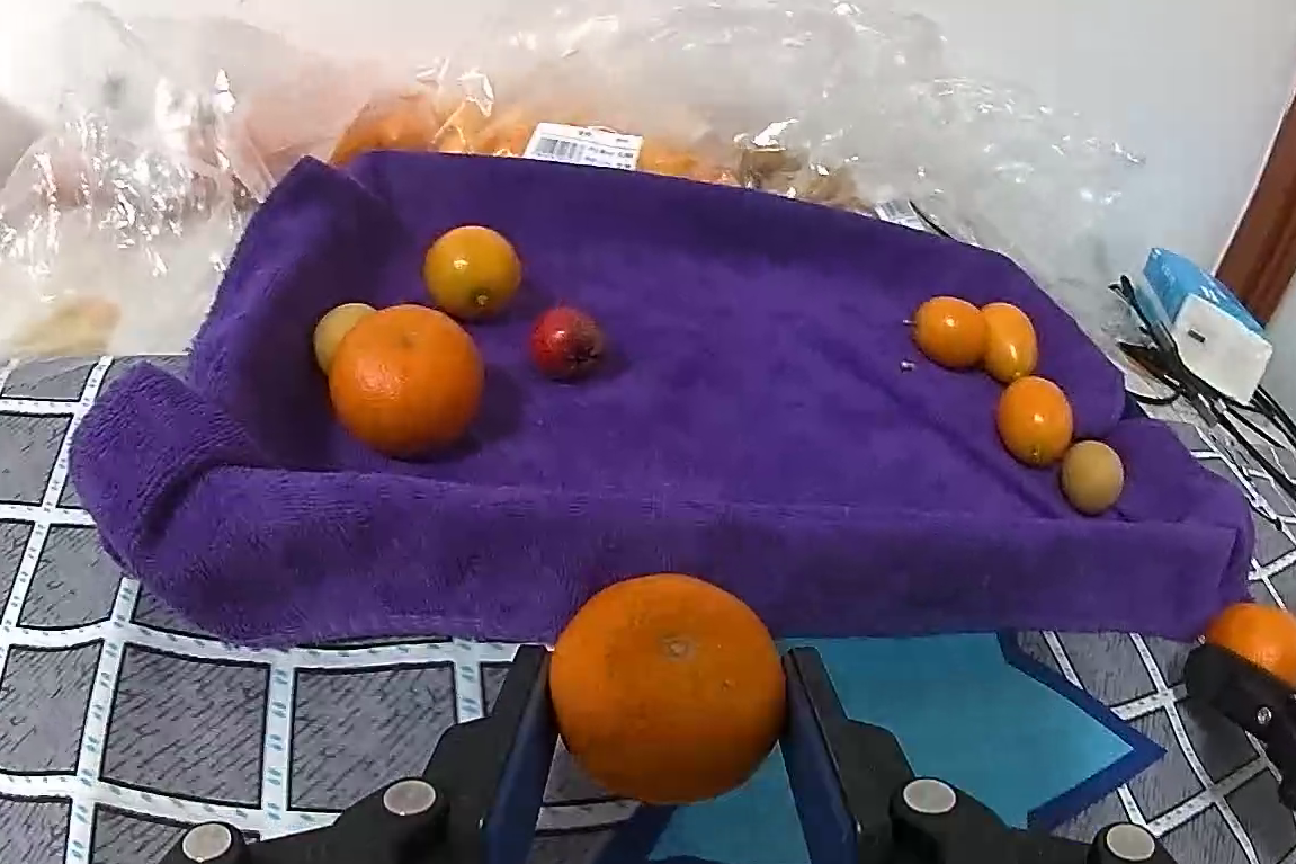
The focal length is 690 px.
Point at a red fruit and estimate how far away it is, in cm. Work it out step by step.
Position in the image: (568, 345)
Opposite edges: (539, 318), (591, 370)
Apparent span = √((591 − 539)² + (370 − 318)²) = 74 px
Actual span ≈ 2.3 cm
Depth = focal length × actual span / apparent span = 690 × 2.3 / 74 = 21.4 cm
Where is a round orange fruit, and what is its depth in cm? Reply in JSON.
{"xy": [668, 675], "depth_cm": 10.0}
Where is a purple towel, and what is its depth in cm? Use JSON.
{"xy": [762, 442], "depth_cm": 21.4}
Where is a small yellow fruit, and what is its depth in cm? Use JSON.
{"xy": [342, 319], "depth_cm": 18.1}
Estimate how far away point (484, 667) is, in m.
0.144
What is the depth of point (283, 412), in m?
0.154
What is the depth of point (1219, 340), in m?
0.376
